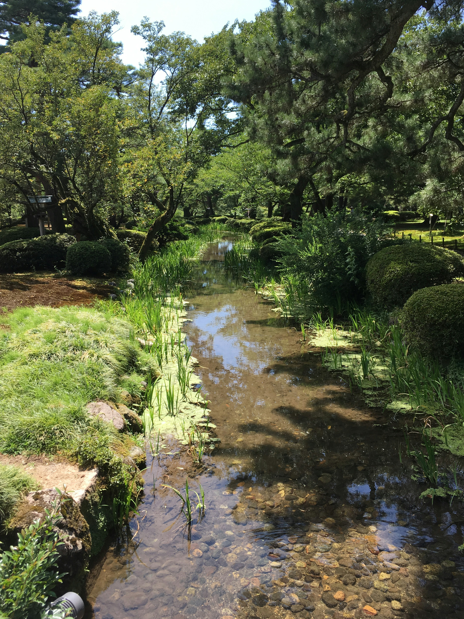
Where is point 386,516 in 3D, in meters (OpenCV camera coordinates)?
(1.07, 1.43, 2.90)

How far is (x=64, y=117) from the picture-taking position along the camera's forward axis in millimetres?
9774

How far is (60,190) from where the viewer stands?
11173mm

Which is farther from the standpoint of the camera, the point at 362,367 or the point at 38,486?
the point at 362,367

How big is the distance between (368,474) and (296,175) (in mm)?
6623

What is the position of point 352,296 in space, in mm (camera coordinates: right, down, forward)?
(2301, -246, 7998)

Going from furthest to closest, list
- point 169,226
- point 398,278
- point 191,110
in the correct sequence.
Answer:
1. point 169,226
2. point 191,110
3. point 398,278

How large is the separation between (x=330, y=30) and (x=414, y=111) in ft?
12.2

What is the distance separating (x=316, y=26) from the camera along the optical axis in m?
6.31

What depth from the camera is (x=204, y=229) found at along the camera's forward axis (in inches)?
1170

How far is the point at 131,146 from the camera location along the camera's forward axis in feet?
45.6

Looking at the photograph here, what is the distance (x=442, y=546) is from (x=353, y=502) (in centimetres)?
63

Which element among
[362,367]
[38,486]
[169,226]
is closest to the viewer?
[38,486]

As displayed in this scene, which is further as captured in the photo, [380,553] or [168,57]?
[168,57]

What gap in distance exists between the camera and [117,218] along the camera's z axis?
57.0 ft

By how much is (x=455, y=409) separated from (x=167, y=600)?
313 cm

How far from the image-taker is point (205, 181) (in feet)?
99.8

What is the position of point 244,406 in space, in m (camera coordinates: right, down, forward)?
(0.14, 1.09, 4.70)

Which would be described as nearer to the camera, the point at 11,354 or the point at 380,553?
the point at 380,553

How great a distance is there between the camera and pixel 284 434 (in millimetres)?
4076

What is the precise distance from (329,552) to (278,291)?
324 inches

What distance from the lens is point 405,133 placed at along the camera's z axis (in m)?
8.09

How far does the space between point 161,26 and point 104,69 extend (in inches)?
95.8
